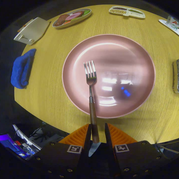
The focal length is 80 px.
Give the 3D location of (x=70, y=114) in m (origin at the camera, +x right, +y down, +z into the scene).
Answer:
(-0.056, 0.081, 0.212)

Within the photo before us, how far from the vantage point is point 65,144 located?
0.222 feet

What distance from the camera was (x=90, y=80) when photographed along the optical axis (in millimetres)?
180

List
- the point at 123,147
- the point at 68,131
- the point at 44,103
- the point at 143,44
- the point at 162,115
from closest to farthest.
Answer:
1. the point at 123,147
2. the point at 162,115
3. the point at 143,44
4. the point at 68,131
5. the point at 44,103

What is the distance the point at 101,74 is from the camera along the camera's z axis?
0.177 m

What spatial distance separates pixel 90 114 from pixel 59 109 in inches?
4.78

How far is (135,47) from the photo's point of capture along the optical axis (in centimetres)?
13.4

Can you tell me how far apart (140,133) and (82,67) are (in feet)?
0.803

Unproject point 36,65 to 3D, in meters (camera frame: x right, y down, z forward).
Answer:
(-0.237, -0.119, 0.278)

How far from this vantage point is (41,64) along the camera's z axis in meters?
0.264

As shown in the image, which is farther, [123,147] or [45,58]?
[45,58]

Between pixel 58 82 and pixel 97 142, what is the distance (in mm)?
206

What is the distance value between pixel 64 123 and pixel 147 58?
29.9 cm

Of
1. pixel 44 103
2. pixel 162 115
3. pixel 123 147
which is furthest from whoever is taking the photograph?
pixel 44 103

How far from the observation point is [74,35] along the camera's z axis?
21.8cm

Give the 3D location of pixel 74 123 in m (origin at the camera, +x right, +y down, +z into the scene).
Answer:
(-0.045, 0.110, 0.207)

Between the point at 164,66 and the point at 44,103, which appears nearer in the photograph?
the point at 164,66

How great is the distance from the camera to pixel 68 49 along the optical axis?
220 millimetres

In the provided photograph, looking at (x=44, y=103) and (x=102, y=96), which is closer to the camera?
(x=102, y=96)

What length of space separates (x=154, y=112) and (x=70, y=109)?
0.219m

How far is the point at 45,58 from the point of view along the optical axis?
0.845 ft

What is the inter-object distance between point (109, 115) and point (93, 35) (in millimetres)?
257

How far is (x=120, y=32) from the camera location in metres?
0.166
